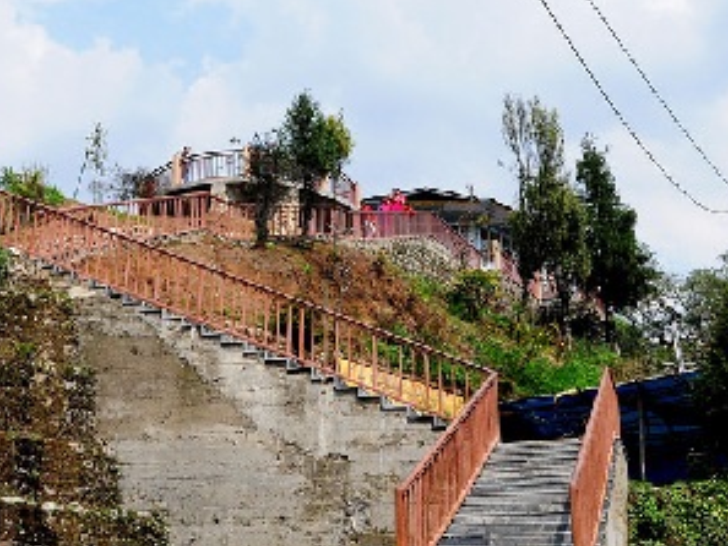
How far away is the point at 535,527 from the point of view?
11.7 metres

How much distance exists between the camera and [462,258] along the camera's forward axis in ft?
105

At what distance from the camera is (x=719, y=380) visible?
1725cm

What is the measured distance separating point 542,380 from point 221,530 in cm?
1077

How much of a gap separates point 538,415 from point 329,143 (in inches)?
458

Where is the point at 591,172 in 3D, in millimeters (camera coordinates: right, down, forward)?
(6654, -2954, 31965)

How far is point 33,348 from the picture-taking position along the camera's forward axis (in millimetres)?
15402

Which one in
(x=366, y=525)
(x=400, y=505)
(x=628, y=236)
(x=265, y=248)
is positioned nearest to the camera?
(x=400, y=505)

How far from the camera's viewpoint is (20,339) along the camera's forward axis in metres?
15.6

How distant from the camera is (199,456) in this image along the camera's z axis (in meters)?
14.7

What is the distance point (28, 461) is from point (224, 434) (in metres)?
2.65

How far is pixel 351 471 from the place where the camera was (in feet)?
46.8

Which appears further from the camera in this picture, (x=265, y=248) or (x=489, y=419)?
(x=265, y=248)

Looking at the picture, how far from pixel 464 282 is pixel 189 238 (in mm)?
7971

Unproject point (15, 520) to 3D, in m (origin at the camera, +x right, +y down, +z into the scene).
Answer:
(-4.43, 3.15, 13.43)

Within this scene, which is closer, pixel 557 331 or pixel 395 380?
pixel 395 380

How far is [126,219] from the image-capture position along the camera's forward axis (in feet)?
76.3

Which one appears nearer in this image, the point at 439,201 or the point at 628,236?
the point at 628,236

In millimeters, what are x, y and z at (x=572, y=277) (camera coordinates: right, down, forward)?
(5623, 127, 29575)

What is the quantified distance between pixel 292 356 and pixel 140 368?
2305mm

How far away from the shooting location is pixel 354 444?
14362mm

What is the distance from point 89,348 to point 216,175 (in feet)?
53.2

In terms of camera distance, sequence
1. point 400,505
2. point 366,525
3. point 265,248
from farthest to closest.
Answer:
point 265,248, point 366,525, point 400,505
